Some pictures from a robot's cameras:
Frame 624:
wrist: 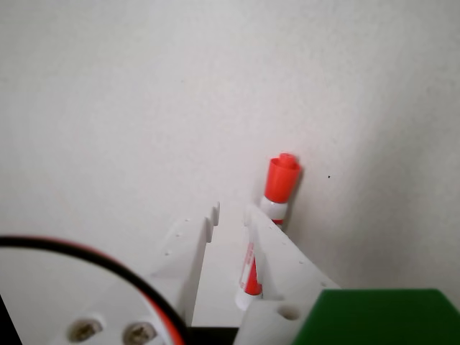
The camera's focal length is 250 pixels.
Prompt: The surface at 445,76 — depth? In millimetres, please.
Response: 129 millimeters

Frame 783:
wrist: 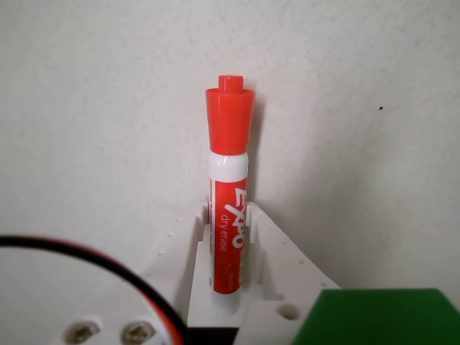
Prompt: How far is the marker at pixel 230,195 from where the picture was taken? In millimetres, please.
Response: 122 millimeters

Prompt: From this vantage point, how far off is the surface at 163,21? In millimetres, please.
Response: 104 millimeters

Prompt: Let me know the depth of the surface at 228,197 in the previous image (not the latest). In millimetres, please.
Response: 182 millimeters

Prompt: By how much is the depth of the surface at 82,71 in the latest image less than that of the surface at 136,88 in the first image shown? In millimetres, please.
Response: 51 millimeters

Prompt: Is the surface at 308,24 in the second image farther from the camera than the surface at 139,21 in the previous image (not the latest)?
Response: no

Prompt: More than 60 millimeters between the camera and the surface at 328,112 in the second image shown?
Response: yes

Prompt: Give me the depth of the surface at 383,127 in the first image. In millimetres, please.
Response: 146 millimeters

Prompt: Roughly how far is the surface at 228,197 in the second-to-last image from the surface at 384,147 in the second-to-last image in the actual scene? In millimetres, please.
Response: 104 millimeters

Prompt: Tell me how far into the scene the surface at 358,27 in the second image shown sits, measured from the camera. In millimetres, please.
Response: 100 millimeters

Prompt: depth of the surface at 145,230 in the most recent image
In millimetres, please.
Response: 151 millimeters

